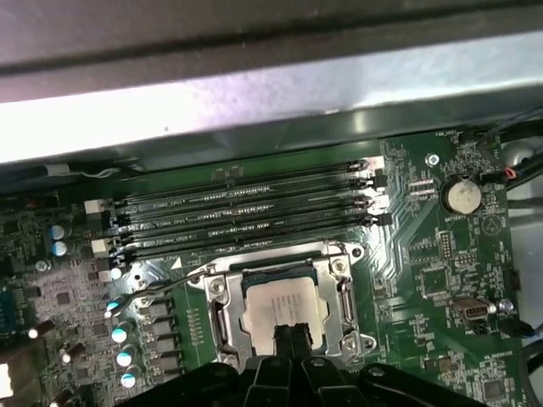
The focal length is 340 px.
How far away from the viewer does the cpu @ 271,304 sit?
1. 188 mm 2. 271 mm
1.
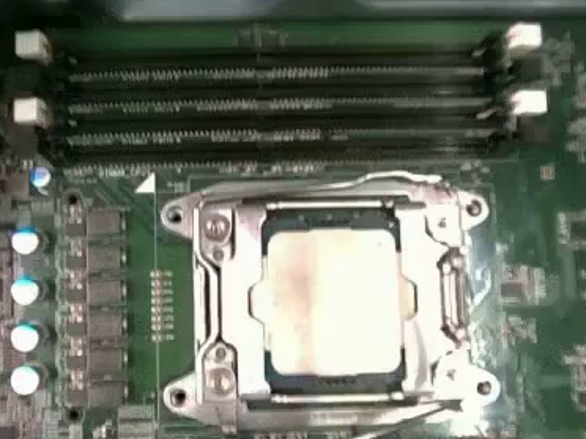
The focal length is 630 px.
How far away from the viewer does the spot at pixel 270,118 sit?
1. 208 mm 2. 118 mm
1.
